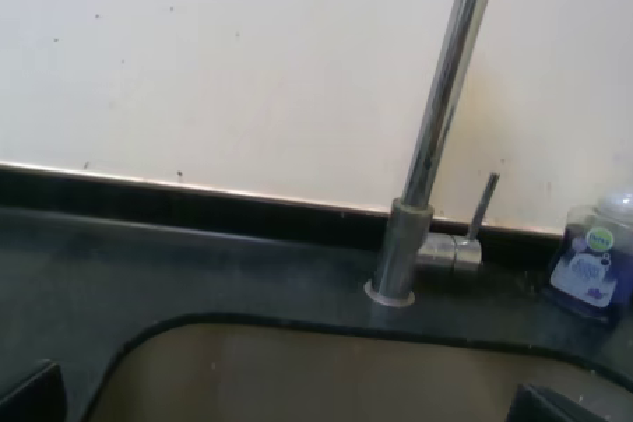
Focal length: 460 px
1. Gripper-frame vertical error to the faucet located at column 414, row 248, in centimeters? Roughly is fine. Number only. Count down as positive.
13
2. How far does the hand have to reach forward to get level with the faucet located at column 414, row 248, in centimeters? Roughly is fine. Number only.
29
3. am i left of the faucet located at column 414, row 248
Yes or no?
yes
